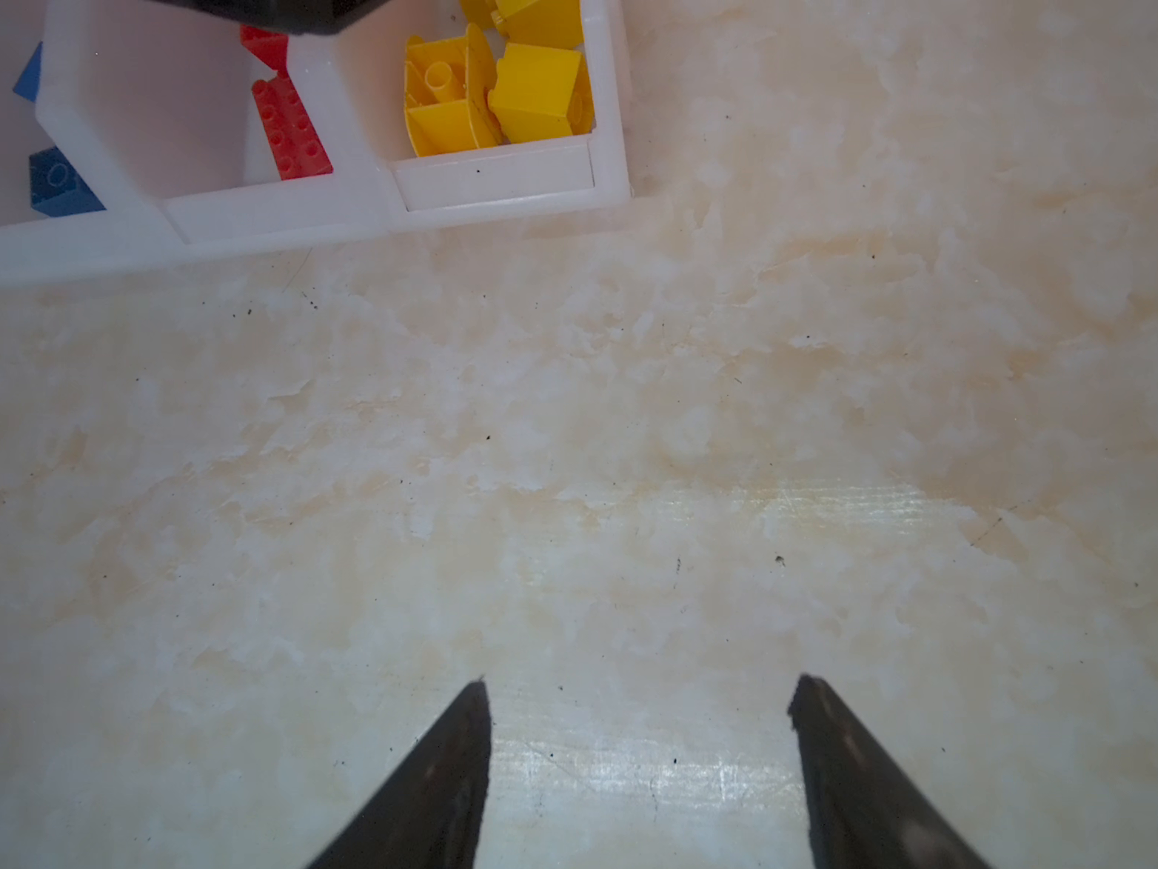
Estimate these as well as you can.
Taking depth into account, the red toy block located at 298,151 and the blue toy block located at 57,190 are 14.6 centimetres apart.
